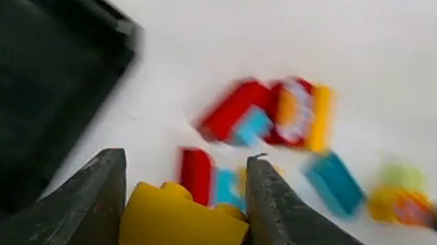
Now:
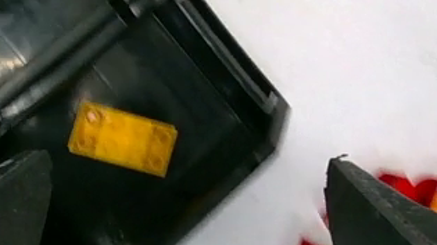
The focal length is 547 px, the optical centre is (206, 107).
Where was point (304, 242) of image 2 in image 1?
[183, 151]
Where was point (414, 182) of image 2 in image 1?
[265, 84]
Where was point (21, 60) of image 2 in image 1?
out of view
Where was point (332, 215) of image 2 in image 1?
on the gripper
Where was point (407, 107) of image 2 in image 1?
[251, 26]
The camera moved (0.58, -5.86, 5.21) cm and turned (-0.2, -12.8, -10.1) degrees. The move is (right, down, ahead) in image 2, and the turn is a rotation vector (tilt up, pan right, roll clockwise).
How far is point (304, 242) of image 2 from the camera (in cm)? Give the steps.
Same point in image 1: (183, 151)
Lens distortion: small
Corrected for the turn = (183, 151) rotated by (0.2, 12.8, 10.1) degrees = (298, 156)
Shift in y = 156 - 242 = -86 px
Pixels from centre = 156 - 107 = 49 px
Depth = (focal length * move down - pixels from centre * move ahead) / shift = (547 * (-5.86) - 49 * 5.21) / (-86) = (-3205.42 - 255.29) / (-86) = -3460.71 / (-86) = 40.2 cm
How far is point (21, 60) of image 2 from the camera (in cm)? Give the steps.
Same point in image 1: out of view, so can't triangulate
Depth by eye ~ 35.3 cm
